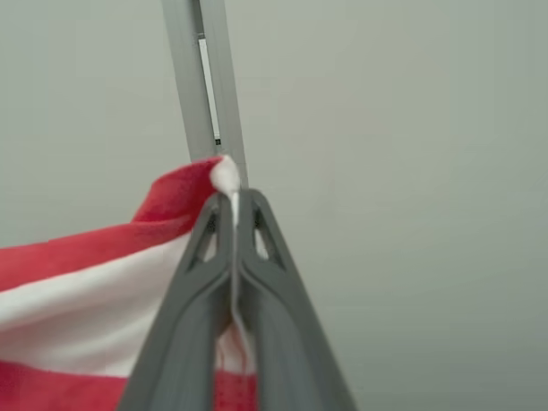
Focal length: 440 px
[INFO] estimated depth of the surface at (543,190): 56.0 cm.
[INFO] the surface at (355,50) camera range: 52.9 cm.
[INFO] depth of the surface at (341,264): 64.0 cm.
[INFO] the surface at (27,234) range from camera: 72.3 cm.
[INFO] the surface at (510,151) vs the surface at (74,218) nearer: The surface at (510,151).
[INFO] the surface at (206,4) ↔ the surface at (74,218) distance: 39.7 cm.
